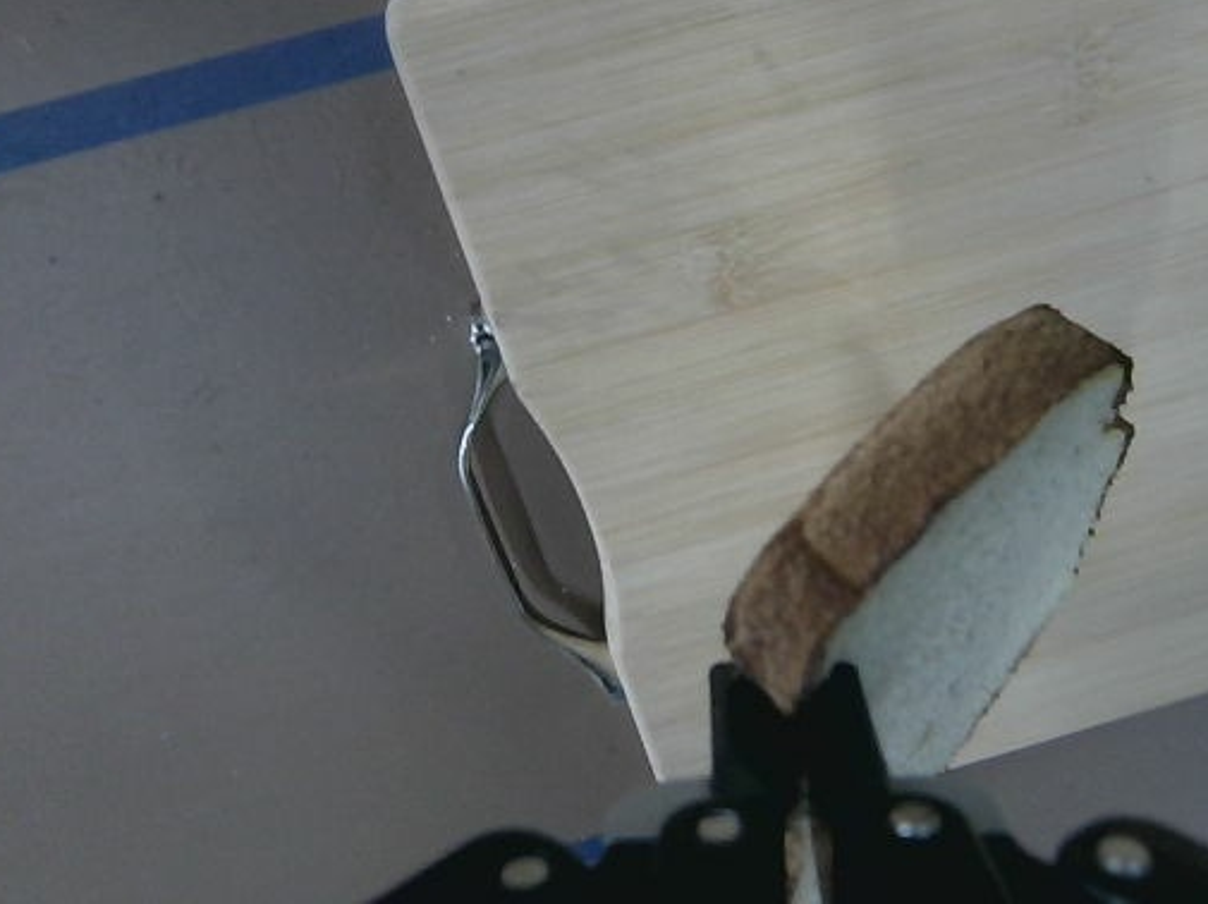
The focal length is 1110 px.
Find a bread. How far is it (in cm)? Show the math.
Position in the image: (926, 563)
Opposite edges: (854, 660), (1076, 326)
Size in pixels = √((1076 − 854)² + (660 − 326)²) = 401 px
Actual size ≈ 5.9 cm
Depth = focal length × actual size / size in pixels = 1110 × 5.9 / 401 = 16.3 cm
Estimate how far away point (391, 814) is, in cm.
30.2
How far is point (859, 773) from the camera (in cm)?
12.5
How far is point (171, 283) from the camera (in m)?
0.216
